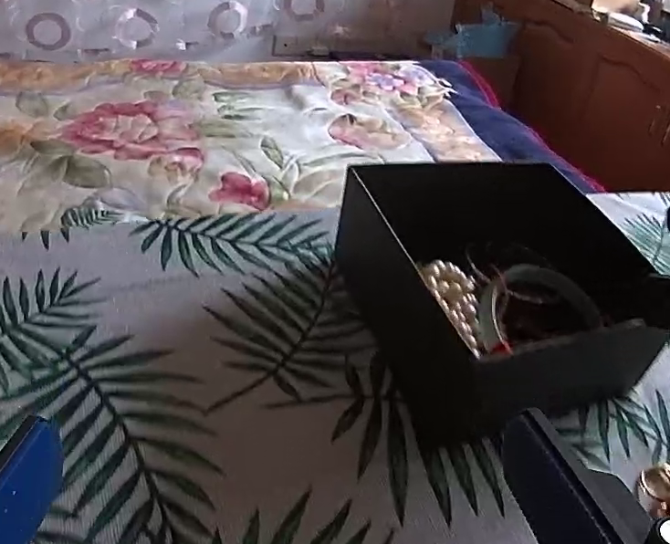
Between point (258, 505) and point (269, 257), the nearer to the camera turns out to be point (258, 505).
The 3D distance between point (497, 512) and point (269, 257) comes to seventeen centimetres.
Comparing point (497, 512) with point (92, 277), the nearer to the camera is point (497, 512).
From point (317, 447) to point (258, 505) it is three centimetres.
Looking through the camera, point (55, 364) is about twenty-two centimetres away.
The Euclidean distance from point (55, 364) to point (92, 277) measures six centimetres.
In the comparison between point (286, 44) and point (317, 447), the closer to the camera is point (317, 447).
